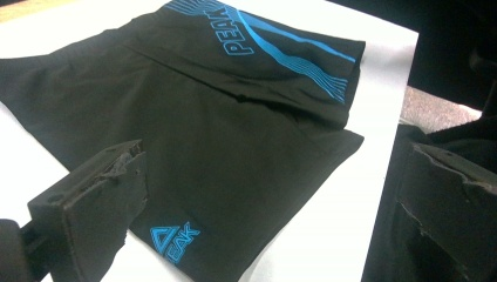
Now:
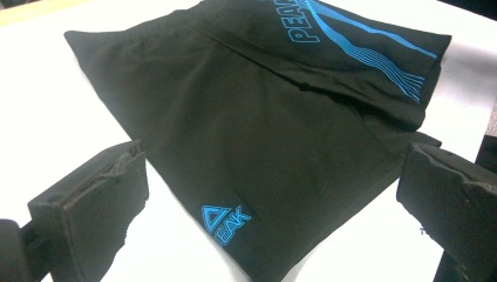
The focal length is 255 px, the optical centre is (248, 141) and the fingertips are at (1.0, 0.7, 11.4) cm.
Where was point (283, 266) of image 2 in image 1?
[234, 273]
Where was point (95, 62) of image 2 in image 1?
[17, 91]
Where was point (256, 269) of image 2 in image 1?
[209, 281]
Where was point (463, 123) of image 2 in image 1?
[381, 117]
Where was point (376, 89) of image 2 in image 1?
[307, 95]
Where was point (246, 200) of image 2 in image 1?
[194, 215]
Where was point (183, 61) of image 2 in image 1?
[118, 83]
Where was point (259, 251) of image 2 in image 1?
[210, 262]
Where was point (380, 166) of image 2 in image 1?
[315, 165]
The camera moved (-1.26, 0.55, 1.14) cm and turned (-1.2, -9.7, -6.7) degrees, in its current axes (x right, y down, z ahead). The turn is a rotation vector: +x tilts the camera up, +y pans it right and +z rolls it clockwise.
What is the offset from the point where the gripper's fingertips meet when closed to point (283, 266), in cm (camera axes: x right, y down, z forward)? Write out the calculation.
Match in image 1: (234, 273)
Lens distortion: small
Without the rotation = (234, 273) rotated by (1.2, 9.7, 6.7) degrees = (262, 266)
Disparity in x = 262 - 283 = -21 px
Pixels from centre = 262 - 248 = 14 px
Depth = (focal length * move right - pixels from centre * move ahead) / disparity = (255 * (-1.26) - 14 * 1.14) / (-21) = (-321.3 - 15.96) / (-21) = -337.26 / (-21) = 16.1 cm
Right of the camera = (x - centre x) * depth / focal length = (283 - 248) * 16.1 / 255 = 2.2 cm
Down from the camera = (y - centre y) * depth / focal length = (266 - 141) * 16.1 / 255 = 7.9 cm
From the fingertips = (right, down, depth) - fingertips = (2.2, 7.9, 16.1) - (1.0, 0.7, 11.4) = (1.2, 7.2, 4.7) cm
Between the fingers? no
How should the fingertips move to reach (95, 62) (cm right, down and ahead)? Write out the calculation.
Match in image 1: (17, 91)
Lens distortion: small
Without the rotation = (17, 91) rotated by (1.2, 9.7, 6.7) degrees = (91, 71)
Disparity in y = 71 - 62 = 9 px, too small to triangulate
Estimated depth ~ 27.0 cm
Right of the camera ~ -16.4 cm
Down from the camera ~ -8.4 cm
From the fingertips = (right, down, depth) - fingertips = (-16.4, -8.4, 27.0) - (1.0, 0.7, 11.4) = (-17.4, -9.1, 15.6) cm
Between the fingers? no
